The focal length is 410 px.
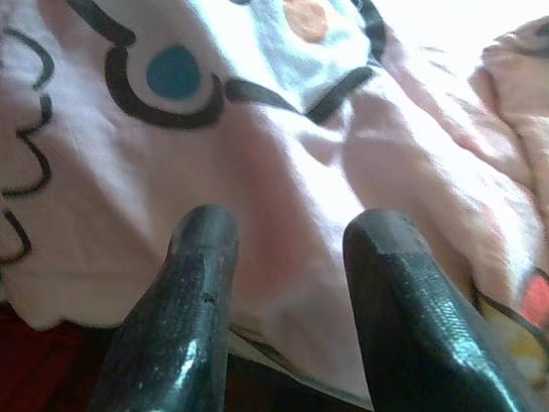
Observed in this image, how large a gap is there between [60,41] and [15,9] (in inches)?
1.26

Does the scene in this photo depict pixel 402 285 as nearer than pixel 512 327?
Yes

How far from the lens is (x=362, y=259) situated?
3.44 inches

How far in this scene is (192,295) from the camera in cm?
6.4

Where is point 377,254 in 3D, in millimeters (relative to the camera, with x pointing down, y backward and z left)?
(9, -78, -19)

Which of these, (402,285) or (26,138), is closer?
(402,285)

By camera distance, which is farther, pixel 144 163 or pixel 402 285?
pixel 144 163

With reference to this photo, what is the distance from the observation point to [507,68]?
0.700ft

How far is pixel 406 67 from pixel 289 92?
0.07 meters

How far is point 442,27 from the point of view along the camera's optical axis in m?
0.24

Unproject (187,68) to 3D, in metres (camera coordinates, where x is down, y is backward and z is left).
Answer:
(-0.062, -0.181, 0.039)

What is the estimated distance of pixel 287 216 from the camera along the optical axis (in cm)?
17.0

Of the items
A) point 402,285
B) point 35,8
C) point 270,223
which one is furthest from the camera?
point 35,8

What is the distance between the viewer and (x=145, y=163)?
18.0 cm

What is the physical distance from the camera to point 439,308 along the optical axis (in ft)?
0.20

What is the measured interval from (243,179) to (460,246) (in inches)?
3.91

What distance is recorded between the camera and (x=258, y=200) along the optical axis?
17.3 centimetres

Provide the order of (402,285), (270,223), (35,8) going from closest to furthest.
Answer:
(402,285)
(270,223)
(35,8)

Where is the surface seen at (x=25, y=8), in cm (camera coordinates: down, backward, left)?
(-9.7, -19.4, 12.2)

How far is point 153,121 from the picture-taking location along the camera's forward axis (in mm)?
181

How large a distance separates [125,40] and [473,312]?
0.18 metres

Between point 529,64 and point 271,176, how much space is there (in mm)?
150
